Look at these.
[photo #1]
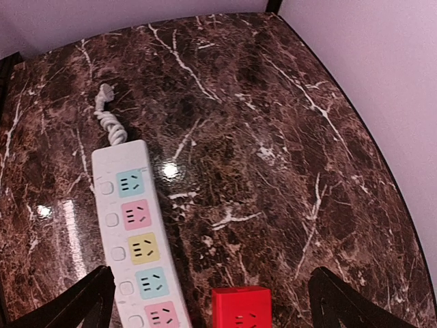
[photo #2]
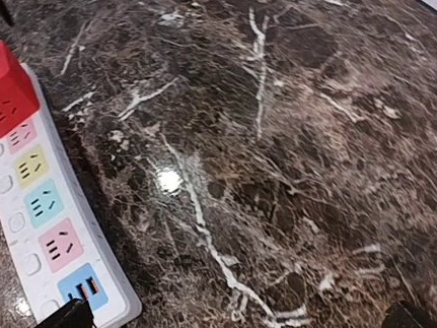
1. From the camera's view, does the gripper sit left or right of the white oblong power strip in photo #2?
right
